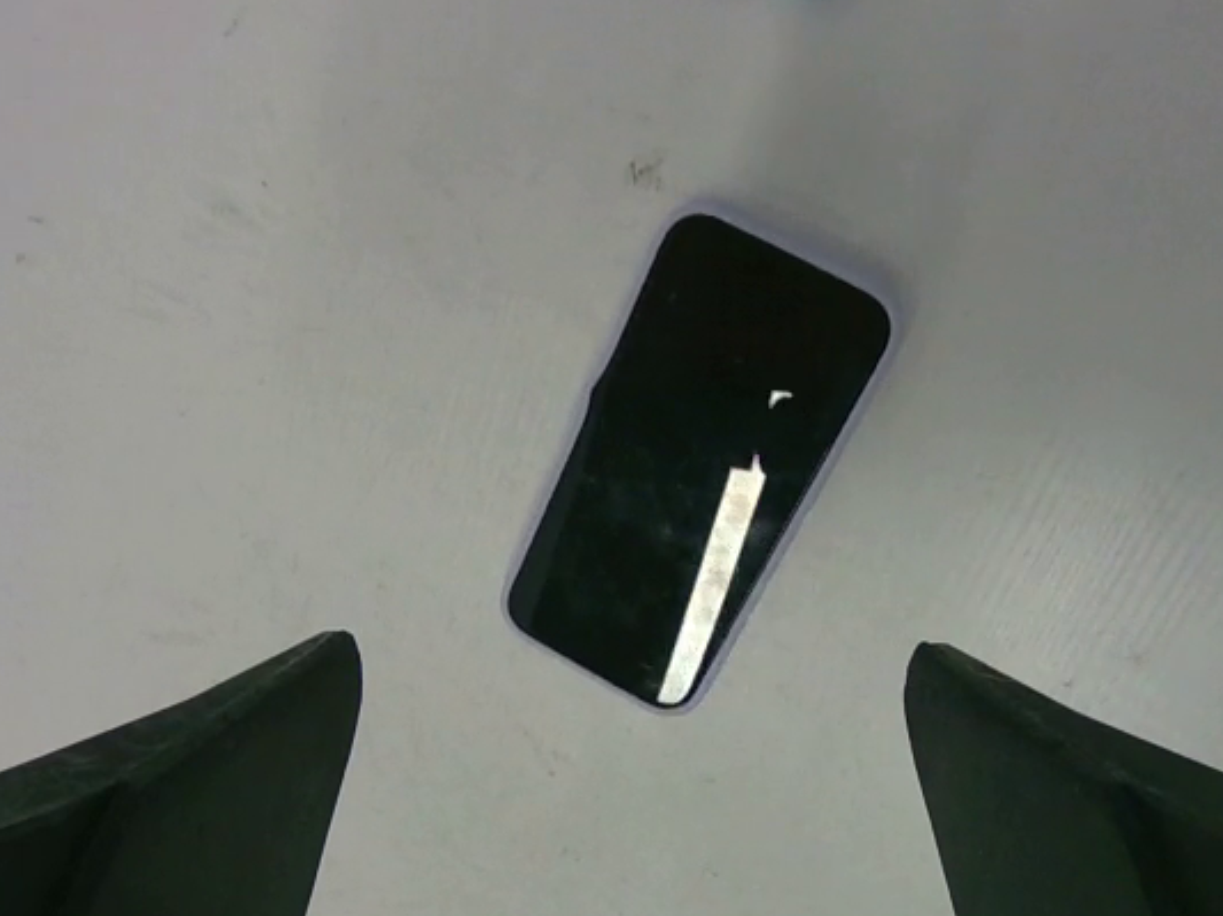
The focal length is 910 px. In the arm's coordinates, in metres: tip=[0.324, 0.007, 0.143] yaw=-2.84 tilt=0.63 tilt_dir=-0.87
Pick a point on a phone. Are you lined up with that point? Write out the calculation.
Phone: pixel (726, 396)
Where the gripper would land if lowered straight down: (761, 482)
Offset right in the image ≈ -0.011 m
Offset up in the image ≈ 0.025 m
Image right, in the arm's axes = (cos(yaw), sin(yaw)) = (cos(-2.84), sin(-2.84)) = (-0.955, -0.297)
Image up, in the arm's axes = (-sin(yaw), cos(yaw)) = (0.297, -0.955)
Move = offset right × image right + offset up × image up = -0.011 × (-0.955, -0.297) + 0.025 × (0.297, -0.955) = (0.018, -0.021) m
New position = tip + move = (0.324, 0.007) + (0.018, -0.021) = (0.342, -0.014) m
Distance to move = √(0.018² + (-0.021)²) = 0.028 m
Lined up (within 0.02 m)? 0.028 ≥ 0.02, so no
